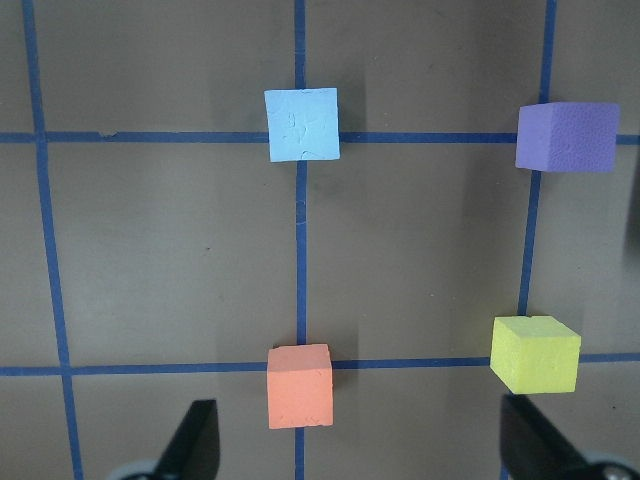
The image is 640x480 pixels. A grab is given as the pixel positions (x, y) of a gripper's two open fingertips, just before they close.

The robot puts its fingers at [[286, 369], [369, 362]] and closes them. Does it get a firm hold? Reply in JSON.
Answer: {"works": false, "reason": "finger_hits_object"}

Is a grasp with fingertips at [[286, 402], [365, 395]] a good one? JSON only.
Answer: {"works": false, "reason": "finger_hits_object"}

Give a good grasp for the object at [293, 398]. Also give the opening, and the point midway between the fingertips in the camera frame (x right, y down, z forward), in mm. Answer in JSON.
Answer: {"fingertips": [[259, 386], [340, 380]], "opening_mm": 81, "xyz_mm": [-22, 144, 468]}

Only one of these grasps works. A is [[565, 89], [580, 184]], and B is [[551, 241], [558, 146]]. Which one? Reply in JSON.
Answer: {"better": "A", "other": "finger_hits_object"}

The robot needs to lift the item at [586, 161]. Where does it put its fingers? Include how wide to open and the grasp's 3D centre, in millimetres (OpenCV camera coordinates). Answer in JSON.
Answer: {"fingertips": [[562, 187], [566, 87]], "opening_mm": 90, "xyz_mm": [222, -93, 425]}

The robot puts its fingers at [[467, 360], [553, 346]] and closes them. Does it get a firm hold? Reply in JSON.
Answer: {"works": false, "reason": "finger_hits_object"}

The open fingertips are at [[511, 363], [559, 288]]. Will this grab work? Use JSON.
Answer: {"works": false, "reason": "finger_hits_object"}

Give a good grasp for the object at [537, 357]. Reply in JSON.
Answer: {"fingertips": [[502, 389], [546, 313]]}

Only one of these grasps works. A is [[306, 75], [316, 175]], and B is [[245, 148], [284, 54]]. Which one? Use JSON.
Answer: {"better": "A", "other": "slips"}

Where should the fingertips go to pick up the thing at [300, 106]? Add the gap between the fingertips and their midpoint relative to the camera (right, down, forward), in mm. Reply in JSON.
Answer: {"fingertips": [[257, 128], [346, 124]], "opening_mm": 79, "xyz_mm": [-18, -102, 418]}

